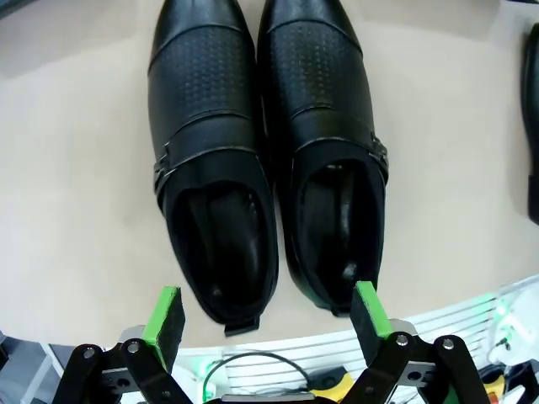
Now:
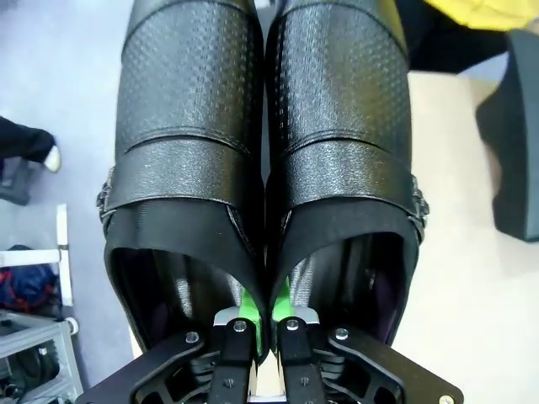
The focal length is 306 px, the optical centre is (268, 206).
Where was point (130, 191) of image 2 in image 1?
moved
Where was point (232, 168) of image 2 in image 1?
moved
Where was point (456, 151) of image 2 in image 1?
out of view
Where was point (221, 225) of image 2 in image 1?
moved
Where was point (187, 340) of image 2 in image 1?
on the gripper
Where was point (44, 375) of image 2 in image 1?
out of view
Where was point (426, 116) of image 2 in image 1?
out of view
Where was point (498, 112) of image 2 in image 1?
out of view
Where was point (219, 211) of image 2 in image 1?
moved
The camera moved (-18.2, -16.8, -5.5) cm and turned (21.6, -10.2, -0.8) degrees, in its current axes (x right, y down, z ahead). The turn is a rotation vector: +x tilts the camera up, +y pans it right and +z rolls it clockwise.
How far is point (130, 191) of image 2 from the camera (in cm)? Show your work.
Match in image 1: it moved, so can't triangulate
Depth by eye ≈ 10.2 cm
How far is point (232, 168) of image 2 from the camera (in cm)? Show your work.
Match in image 1: it moved, so can't triangulate
Depth by eye ≈ 11.2 cm
